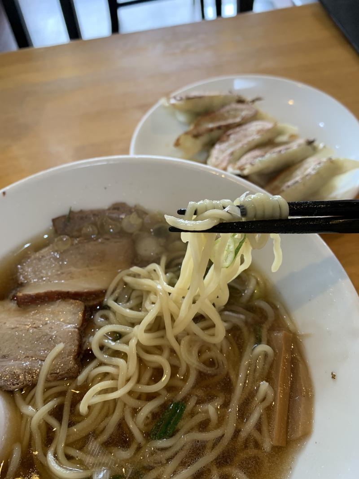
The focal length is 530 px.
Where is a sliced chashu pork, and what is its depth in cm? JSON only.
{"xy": [73, 270], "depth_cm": 29.3}
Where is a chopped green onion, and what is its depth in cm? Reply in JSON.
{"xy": [167, 421], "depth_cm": 24.7}
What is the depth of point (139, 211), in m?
0.303
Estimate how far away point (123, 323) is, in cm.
27.4
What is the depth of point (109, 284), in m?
0.288
